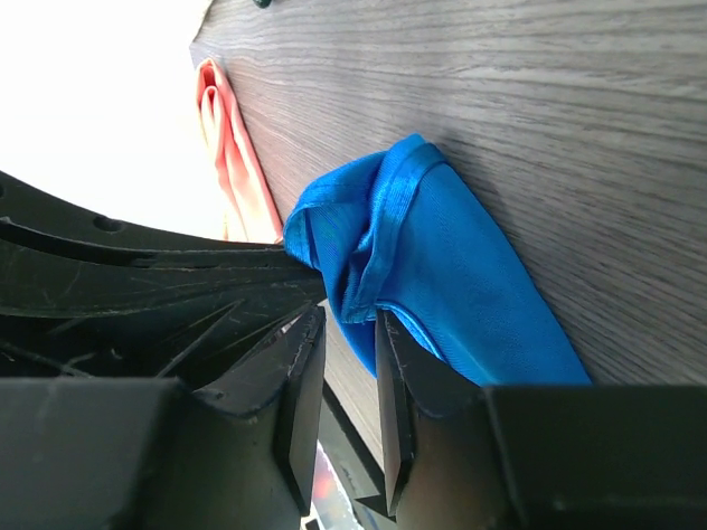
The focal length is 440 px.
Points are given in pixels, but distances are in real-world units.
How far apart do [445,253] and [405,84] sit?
2.46 inches

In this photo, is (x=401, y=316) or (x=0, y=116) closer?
(x=401, y=316)

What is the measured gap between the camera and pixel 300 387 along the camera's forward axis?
0.091 m

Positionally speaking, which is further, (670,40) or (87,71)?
(87,71)

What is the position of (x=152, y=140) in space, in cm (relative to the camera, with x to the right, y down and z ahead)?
(-30.5, -18.9, 66.3)

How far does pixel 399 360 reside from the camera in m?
0.095

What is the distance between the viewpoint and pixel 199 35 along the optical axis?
1.564 ft

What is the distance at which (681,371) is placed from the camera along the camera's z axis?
8.9cm

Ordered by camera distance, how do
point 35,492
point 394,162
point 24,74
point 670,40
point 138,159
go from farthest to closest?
point 138,159 > point 24,74 > point 394,162 > point 670,40 > point 35,492

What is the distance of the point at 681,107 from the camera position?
0.075m

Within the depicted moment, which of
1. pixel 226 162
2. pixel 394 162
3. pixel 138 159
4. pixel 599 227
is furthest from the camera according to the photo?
pixel 138 159

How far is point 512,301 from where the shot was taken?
0.119 metres

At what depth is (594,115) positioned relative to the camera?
0.090 meters

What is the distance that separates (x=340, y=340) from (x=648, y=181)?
0.258 m

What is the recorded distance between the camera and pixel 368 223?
0.144 metres

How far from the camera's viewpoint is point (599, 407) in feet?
0.111

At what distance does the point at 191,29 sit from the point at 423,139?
1.428 feet

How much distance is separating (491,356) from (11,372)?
0.441 feet

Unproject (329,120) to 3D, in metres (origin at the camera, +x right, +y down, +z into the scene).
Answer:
(-0.012, -0.072, 0.219)

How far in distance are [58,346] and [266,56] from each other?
0.222 m

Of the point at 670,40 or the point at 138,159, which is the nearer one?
the point at 670,40

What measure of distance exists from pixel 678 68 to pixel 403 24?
0.089 meters

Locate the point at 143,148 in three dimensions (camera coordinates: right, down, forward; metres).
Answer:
(-0.319, -0.177, 0.663)
